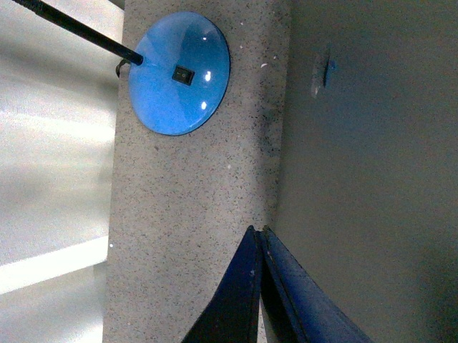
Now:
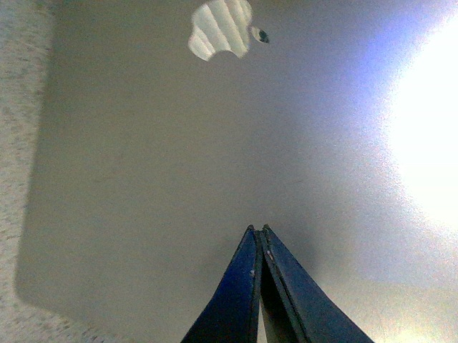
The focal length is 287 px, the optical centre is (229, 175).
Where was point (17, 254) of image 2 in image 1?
hidden
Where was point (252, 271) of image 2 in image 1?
on the gripper
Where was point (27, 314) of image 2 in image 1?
hidden
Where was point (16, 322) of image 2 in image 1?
hidden
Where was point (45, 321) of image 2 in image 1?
hidden
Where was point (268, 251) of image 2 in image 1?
on the gripper
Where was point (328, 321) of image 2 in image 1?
on the gripper
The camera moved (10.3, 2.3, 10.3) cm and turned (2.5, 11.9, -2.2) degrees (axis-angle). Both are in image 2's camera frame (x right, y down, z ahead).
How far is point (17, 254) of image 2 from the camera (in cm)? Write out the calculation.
Match in image 1: hidden, so can't triangulate
Depth by eye ≈ 17.5 cm
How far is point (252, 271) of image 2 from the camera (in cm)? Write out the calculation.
Match in image 1: it moves with the camera, so can't triangulate
Depth by eye ≈ 7.5 cm
